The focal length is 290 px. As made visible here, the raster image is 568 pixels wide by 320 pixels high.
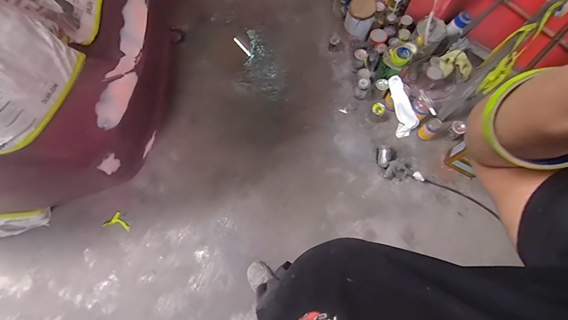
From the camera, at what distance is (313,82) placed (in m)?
1.619

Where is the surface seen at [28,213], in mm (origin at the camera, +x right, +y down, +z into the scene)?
(-1001, 208, 1133)

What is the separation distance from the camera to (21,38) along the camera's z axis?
0.646 metres

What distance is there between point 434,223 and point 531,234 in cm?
123.9

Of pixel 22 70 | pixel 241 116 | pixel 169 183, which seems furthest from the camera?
pixel 241 116

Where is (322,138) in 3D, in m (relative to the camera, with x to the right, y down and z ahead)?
(0.204, -0.116, 1.547)

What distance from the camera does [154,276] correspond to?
132.9 centimetres

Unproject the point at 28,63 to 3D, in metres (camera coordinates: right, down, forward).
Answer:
(-0.589, -0.222, 0.666)

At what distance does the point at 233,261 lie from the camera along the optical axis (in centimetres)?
136.5

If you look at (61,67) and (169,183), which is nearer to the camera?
(61,67)

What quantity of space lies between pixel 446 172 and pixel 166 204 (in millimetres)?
1435

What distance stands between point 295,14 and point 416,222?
1.403 meters

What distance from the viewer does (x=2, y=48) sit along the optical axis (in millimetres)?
613

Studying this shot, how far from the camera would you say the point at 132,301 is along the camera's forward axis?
1293 mm

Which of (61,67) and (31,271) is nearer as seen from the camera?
(61,67)

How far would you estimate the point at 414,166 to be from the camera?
1487 mm

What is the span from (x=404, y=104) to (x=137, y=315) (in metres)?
1.568

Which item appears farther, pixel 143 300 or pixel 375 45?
pixel 375 45

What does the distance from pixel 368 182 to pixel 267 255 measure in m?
0.628

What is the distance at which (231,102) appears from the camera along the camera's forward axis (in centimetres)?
161.0

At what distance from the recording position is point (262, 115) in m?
1.623

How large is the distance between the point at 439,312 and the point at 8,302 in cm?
179.8

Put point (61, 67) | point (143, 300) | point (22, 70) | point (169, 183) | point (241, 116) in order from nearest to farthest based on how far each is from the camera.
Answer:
point (22, 70)
point (61, 67)
point (143, 300)
point (169, 183)
point (241, 116)
